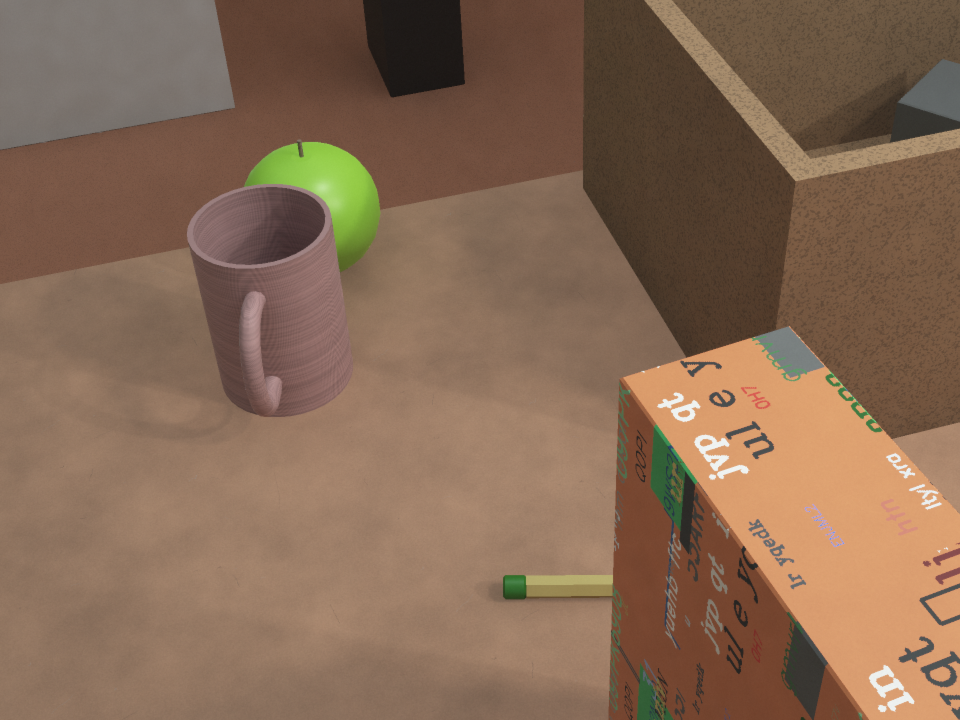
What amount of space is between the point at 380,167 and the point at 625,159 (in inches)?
69.17

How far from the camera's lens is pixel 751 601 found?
1.125ft

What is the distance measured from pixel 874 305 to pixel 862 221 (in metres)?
0.051

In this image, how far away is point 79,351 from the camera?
2.415ft

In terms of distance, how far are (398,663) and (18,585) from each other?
18.6cm

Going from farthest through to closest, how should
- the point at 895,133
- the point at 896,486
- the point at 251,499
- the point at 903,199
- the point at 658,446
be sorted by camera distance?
the point at 895,133
the point at 251,499
the point at 903,199
the point at 658,446
the point at 896,486

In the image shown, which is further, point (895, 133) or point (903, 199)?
point (895, 133)

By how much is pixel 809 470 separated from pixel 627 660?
134 millimetres

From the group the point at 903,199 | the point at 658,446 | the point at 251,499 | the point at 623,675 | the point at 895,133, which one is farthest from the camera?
the point at 895,133

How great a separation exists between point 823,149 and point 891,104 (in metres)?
0.051

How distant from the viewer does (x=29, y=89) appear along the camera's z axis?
2496 mm

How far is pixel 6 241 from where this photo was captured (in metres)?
2.334

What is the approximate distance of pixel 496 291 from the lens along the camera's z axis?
759 mm

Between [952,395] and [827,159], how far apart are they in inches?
6.72

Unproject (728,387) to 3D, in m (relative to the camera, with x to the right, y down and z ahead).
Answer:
(0.072, 0.008, 0.384)

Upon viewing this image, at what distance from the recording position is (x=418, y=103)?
2.623 meters

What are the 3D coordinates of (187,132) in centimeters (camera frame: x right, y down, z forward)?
(-57.3, -44.6, 258.1)

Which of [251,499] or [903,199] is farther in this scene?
[251,499]

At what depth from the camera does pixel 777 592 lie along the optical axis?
328mm

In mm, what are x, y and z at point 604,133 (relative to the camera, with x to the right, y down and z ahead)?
(72, -132, 765)

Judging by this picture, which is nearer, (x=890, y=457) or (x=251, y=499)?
(x=890, y=457)

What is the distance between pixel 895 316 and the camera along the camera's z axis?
599mm

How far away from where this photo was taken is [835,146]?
0.850 m
